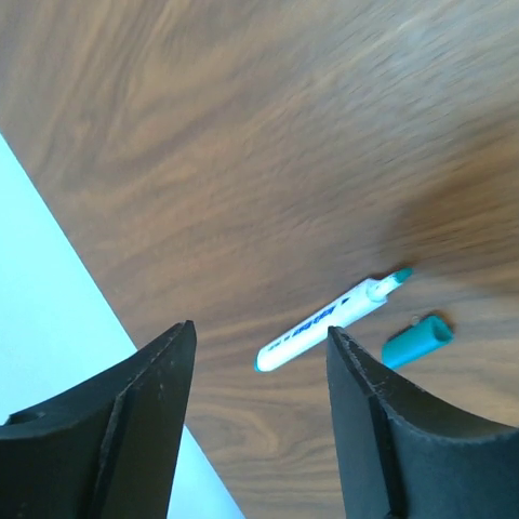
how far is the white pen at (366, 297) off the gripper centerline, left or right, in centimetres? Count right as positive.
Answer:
4
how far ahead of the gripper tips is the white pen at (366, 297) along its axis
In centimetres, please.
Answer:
3
